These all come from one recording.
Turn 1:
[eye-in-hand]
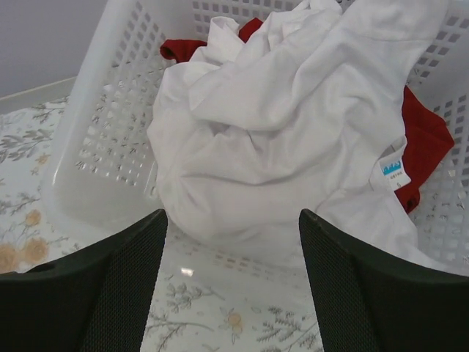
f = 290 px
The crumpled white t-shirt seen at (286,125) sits 9 inches from the camera.
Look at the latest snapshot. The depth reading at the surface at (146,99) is 12 inches.
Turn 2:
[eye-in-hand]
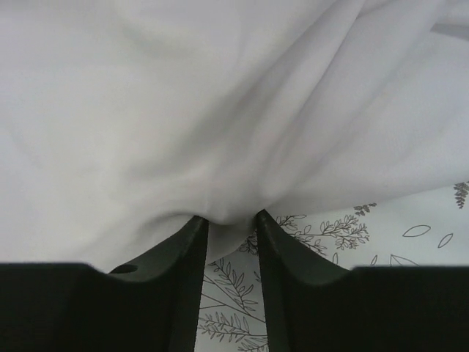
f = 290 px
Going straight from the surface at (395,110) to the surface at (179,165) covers 4 inches.
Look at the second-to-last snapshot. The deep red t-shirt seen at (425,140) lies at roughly 10 inches from the camera.
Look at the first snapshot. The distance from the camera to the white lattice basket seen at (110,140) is 10 inches.
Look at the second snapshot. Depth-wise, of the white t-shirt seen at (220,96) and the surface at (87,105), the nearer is the white t-shirt seen at (220,96).
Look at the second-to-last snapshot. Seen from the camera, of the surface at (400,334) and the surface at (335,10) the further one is the surface at (335,10).
